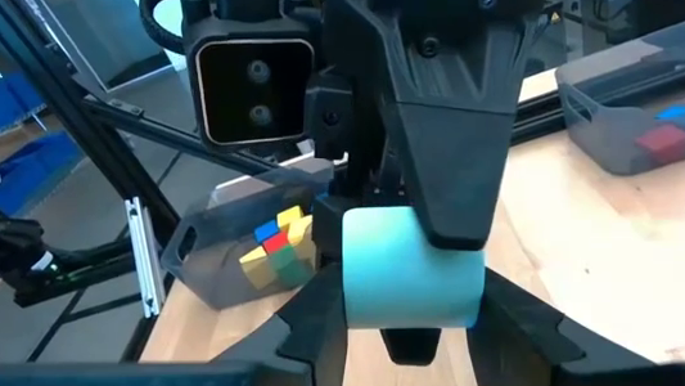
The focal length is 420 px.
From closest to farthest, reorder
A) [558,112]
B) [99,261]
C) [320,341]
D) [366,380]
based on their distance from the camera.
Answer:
[320,341], [366,380], [558,112], [99,261]

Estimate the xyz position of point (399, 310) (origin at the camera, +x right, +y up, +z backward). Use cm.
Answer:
(1.2, -2.5, -8.8)

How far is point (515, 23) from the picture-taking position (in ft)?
0.372

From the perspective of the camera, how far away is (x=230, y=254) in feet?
1.778

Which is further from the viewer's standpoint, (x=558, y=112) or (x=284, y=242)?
(x=558, y=112)

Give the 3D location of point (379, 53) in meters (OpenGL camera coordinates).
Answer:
(0.010, 0.036, -0.108)

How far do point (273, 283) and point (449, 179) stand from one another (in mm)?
398

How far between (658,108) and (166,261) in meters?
0.591

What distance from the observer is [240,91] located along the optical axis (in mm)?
158

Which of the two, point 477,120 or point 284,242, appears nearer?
point 477,120

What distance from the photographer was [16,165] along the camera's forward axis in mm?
3461

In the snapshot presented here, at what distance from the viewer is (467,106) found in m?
0.098

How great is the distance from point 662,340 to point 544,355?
29.1cm

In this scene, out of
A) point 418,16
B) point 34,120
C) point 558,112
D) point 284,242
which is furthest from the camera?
point 34,120

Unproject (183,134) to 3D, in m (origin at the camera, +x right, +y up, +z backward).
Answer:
(-0.192, 0.070, -0.518)

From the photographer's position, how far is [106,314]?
217.8 centimetres

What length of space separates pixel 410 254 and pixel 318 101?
0.087 metres

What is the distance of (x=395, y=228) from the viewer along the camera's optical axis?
0.087 m

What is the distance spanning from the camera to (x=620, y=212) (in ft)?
1.219

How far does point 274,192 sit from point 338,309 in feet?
1.561

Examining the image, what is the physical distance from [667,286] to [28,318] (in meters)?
3.018

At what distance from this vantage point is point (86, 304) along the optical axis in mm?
2338
